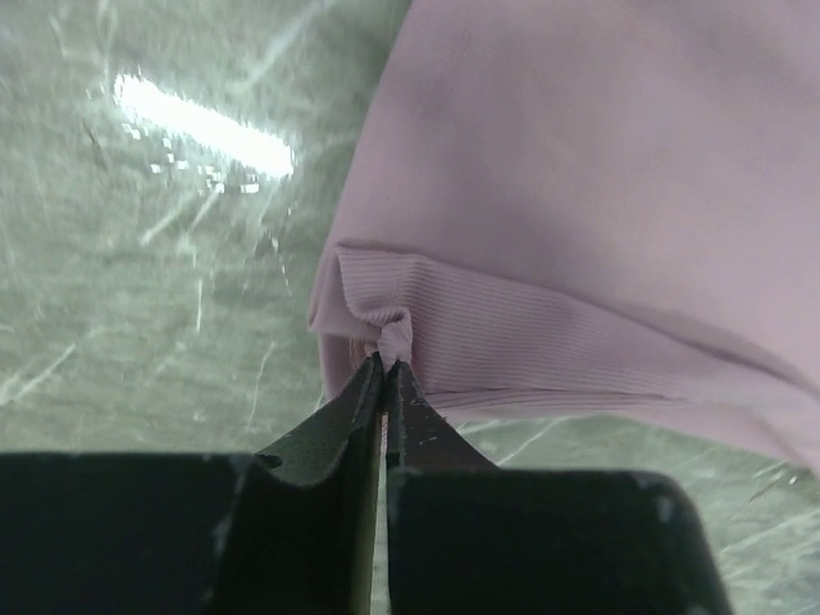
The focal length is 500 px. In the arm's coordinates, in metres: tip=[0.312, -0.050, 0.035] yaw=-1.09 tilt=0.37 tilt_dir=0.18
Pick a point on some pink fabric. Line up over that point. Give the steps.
Pink fabric: at (577, 227)
Spot straight below the gripper: (385, 341)
Offset right in the image ≈ 0.062 m
Offset up in the image ≈ 0.034 m
Image right, in the arm's axes = (cos(yaw), sin(yaw)) = (cos(-1.09), sin(-1.09)) = (0.462, -0.887)
Image up, in the arm's axes = (-sin(yaw), cos(yaw)) = (0.887, 0.462)
Move = offset right × image right + offset up × image up = 0.062 × (0.462, -0.887) + 0.034 × (0.887, 0.462) = (0.059, -0.039) m
Target = tip + move = (0.312, -0.050) + (0.059, -0.039) = (0.371, -0.089) m
Distance to move = √(0.059² + (-0.039)²) = 0.071 m
Lined up to begin with (within 0.02 m)? 0.071 ≥ 0.02, so no
